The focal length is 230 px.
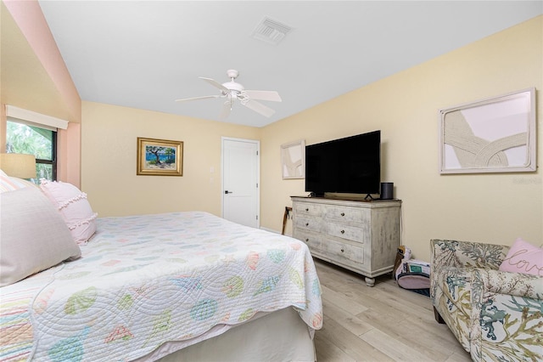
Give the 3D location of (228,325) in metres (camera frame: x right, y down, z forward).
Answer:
(-0.21, 0.70, 1.14)

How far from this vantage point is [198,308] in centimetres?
107

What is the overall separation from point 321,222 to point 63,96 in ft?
10.9

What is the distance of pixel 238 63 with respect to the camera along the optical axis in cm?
256

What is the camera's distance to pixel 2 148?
2.55 m

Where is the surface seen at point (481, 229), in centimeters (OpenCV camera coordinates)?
(192, 44, 215)

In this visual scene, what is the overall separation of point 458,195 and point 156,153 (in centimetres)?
442

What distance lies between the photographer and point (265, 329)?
4.36 ft

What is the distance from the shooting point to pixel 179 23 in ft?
6.41

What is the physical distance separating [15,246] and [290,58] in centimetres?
250

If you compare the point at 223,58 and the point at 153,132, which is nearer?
the point at 223,58

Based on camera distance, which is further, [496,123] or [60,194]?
[496,123]

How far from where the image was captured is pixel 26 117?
110 inches

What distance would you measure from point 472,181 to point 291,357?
2.20 m

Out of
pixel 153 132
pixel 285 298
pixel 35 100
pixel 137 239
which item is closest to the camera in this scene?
pixel 285 298

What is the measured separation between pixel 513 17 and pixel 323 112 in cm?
223

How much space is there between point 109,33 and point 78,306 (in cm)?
226

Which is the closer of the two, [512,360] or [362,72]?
[512,360]

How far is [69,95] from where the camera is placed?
2830 millimetres

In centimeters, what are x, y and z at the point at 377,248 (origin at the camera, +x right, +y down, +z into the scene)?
(116, 74, 257)

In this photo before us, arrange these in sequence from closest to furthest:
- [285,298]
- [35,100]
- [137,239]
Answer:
[285,298] < [137,239] < [35,100]

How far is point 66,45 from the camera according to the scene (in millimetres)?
2236

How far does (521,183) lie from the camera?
1.94 metres
